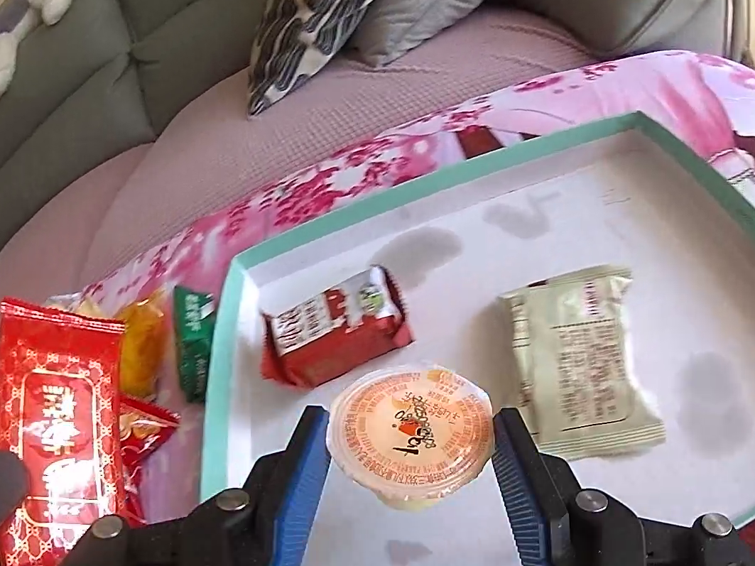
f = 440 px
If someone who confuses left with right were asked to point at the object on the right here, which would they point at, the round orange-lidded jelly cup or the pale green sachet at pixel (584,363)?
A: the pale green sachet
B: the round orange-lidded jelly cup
B

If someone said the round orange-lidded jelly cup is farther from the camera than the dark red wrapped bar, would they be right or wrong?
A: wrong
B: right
A

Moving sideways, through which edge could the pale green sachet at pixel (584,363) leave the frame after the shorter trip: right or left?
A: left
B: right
B

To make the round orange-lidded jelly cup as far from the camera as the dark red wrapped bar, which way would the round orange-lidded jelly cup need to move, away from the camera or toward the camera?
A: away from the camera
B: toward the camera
A

